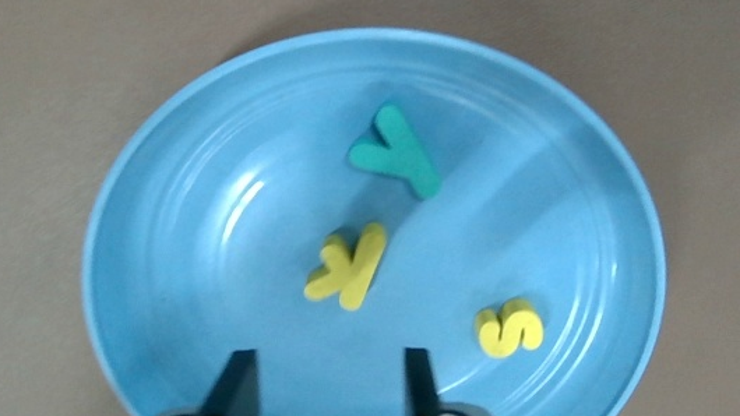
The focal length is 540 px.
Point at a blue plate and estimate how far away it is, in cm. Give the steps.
Pixel: (193, 210)
Edges: (93, 343), (641, 179)
Size in pixels = √((641 - 93)² + (343 - 179)²) = 572 px
Actual size ≈ 19.0 cm
Depth = focal length · actual size / size in pixels = 540 · 19.0 / 572 = 17.9 cm
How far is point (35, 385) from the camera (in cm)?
22.6
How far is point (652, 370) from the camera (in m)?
0.222
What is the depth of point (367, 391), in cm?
21.9
